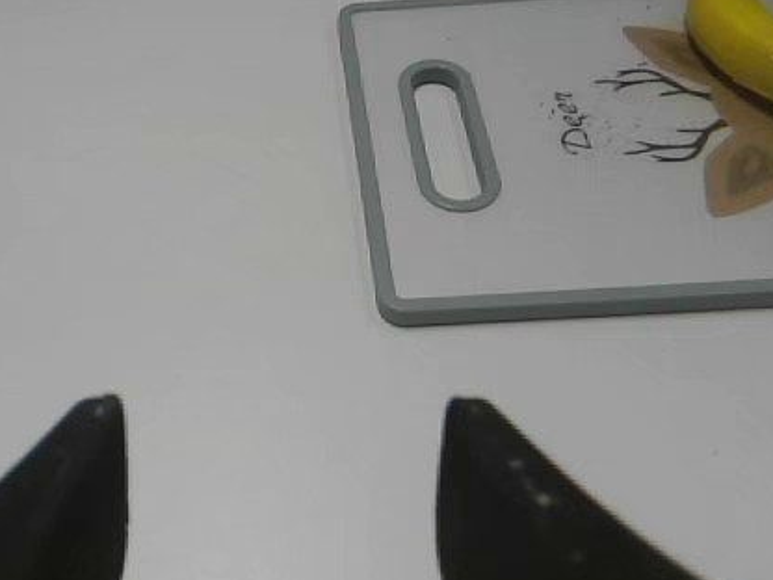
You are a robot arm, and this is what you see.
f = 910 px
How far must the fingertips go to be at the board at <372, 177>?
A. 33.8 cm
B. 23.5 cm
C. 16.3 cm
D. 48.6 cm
A
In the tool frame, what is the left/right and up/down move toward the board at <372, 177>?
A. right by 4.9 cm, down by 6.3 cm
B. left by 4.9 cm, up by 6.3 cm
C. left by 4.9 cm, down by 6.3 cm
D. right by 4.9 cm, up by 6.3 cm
A
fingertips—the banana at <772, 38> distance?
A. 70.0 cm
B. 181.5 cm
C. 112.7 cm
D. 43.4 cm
D
